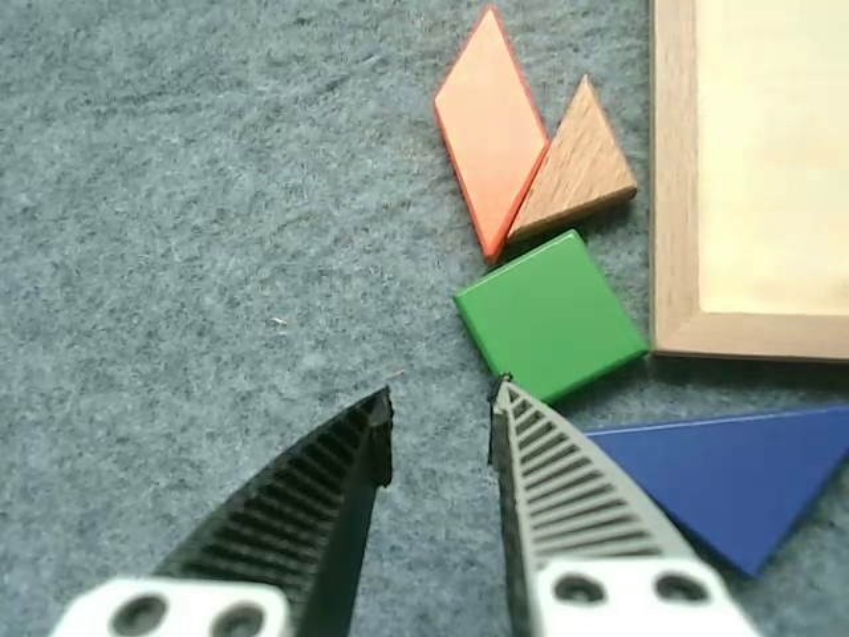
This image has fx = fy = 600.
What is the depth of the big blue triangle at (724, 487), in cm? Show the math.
Actual size ≈ 3.1 cm
Opposite edges: (718, 418), (732, 566)
Size in pixels = √((732 - 718)² + (566 - 418)²) = 149 px
Depth = focal length · actual size / size in pixels = 600 · 3.1 / 149 = 12.5 cm
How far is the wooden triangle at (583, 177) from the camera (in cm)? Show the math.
Actual size ≈ 2.3 cm
Opposite edges: (544, 159), (628, 199)
Size in pixels = √((628 - 544)² + (199 - 159)²) = 93 px
Depth = focal length · actual size / size in pixels = 600 · 2.3 / 93 = 14.8 cm
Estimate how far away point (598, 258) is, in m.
0.155
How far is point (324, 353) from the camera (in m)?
0.166
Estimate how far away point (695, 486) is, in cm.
13.1
